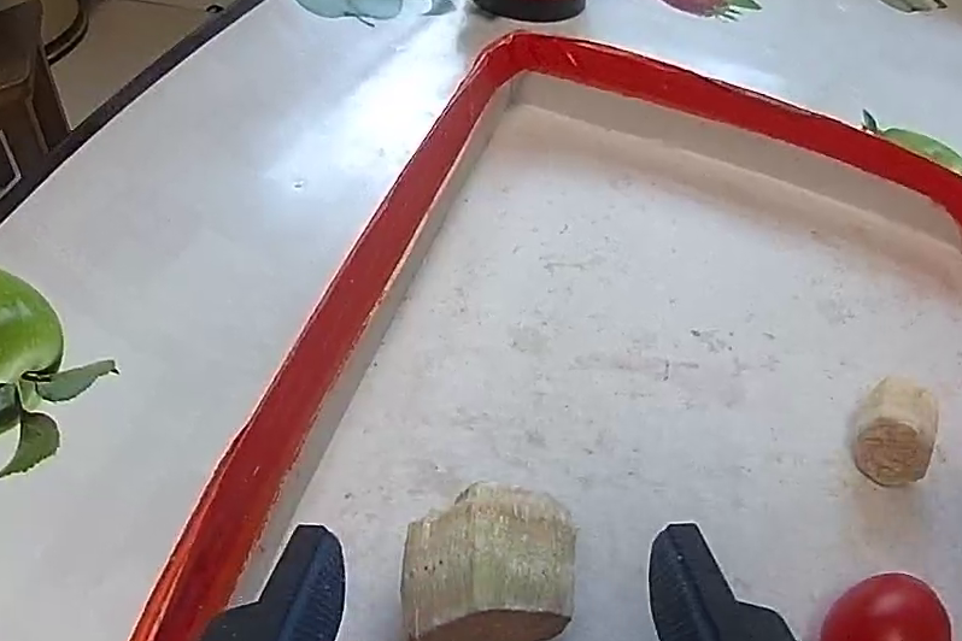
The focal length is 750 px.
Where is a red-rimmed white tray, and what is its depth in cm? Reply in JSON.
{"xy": [340, 309], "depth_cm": 17.5}
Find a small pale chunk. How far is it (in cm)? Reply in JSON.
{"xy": [897, 431], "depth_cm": 17.2}
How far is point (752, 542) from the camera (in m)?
0.174
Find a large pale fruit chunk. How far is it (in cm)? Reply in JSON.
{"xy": [491, 588], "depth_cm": 12.9}
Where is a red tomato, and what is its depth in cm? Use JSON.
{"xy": [885, 636], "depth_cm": 13.5}
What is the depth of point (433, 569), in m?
0.135
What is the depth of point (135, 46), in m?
1.594
